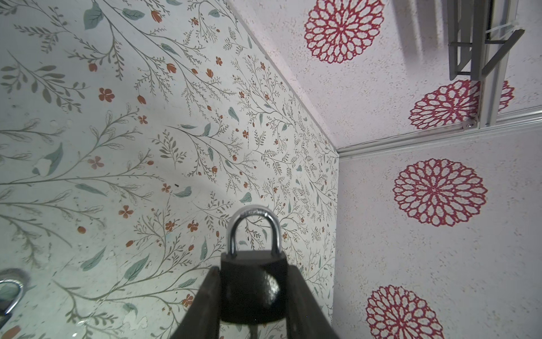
[INFO] the dark padlock at [253, 271]_width (centimeters): 3.1
[INFO] viewer distance to the silver shackle at [255, 210] (centimeters): 9.2
